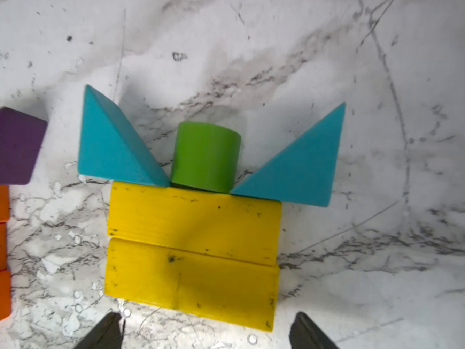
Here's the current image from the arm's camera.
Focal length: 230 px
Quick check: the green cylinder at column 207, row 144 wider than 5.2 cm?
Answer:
No
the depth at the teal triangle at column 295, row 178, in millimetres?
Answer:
Approx. 96 mm
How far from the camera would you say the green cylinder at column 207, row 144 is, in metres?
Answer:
Approx. 0.116 m
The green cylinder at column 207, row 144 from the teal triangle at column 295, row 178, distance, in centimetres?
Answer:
Approx. 4.4 cm
